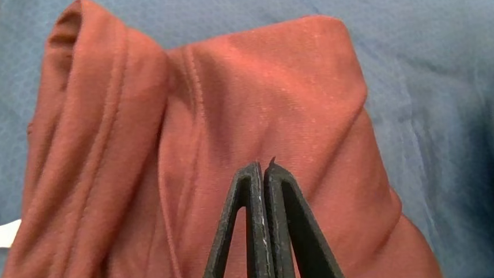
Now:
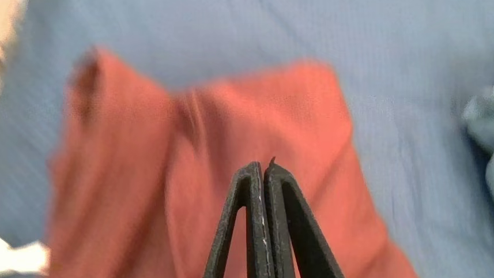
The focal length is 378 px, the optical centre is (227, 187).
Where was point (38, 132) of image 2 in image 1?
[19, 97]
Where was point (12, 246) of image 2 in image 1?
out of view
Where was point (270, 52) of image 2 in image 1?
[274, 12]
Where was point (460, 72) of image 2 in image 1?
[479, 38]
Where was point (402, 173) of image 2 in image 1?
[416, 145]
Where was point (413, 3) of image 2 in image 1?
out of view
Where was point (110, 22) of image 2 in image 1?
out of view
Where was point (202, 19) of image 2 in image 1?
out of view
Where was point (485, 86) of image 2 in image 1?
out of view
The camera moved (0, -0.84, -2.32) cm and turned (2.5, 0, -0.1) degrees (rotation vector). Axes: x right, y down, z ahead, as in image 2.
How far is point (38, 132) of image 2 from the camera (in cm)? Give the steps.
Same point in image 1: (19, 97)
Lens distortion: small
Without the rotation = (19, 97) rotated by (-2.5, 0, 0.1) degrees = (21, 114)
Parallax in y = 114 - 132 = -18 px
Pixels from centre = 114 - 187 = -73 px
Depth = (focal length × move down - pixels from centre × move ahead) / parallax = (378 × (-0.84) - (-73) × (-2.32)) / (-18) = (-317.52 - 169.36) / (-18) = -486.88 / (-18) = 27.0 cm
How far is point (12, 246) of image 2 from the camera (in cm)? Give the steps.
Same point in image 1: out of view, so can't triangulate
Depth by eye ≈ 24.0 cm
